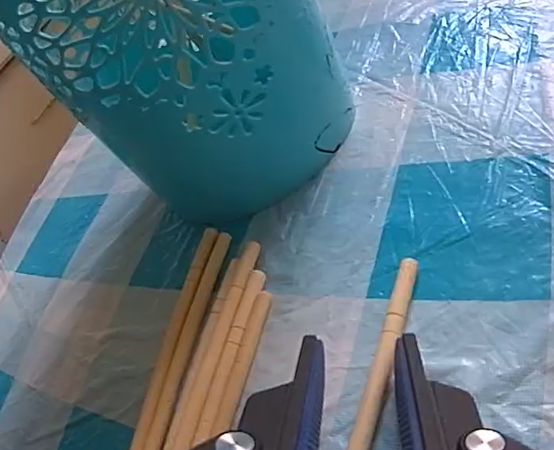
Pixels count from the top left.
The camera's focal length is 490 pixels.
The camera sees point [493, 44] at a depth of nineteen centimetres.
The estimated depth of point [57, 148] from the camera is one hundred twenty-three centimetres.
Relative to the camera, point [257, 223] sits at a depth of nineteen centimetres.
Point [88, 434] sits sixteen centimetres from the camera.
